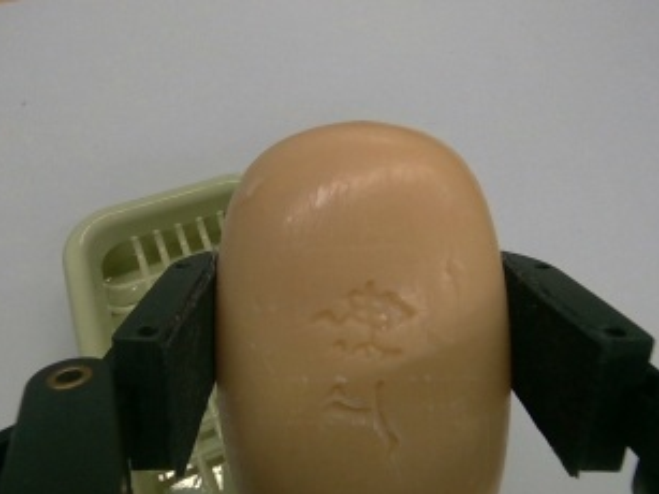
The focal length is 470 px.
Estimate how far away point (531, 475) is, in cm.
17.0
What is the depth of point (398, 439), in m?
0.074
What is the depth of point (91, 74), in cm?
25.5
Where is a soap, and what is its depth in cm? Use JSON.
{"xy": [361, 318], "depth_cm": 7.5}
